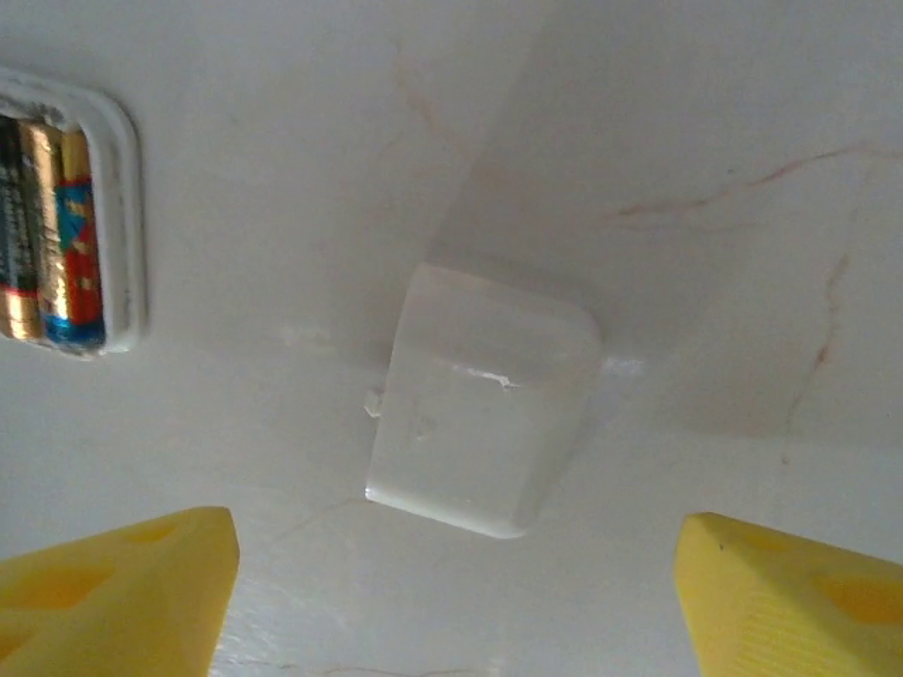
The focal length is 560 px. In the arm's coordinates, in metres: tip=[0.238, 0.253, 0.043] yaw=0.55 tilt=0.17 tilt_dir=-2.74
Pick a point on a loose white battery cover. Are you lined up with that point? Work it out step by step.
Loose white battery cover: pixel (480, 402)
Going straight down, the gripper lands at: (472, 467)
Offset right in the picture ≈ 0.002 m
Offset up in the picture ≈ 0.014 m
Picture right, in the arm's axes = (cos(yaw), sin(yaw)) = (cos(0.55), sin(0.55)) = (0.853, 0.523)
Picture up, in the arm's axes = (-sin(yaw), cos(yaw)) = (-0.523, 0.853)
Move = offset right × picture right + offset up × picture up = 0.002 × (0.853, 0.523) + 0.014 × (-0.523, 0.853) = (-0.006, 0.013) m
Goal = tip + move = (0.238, 0.253) + (-0.006, 0.013) = (0.232, 0.266) m
Distance to move = √((-0.006)² + 0.013²) = 0.014 m
Lined up (within 0.02 m)? 0.014 < 0.02, so yes
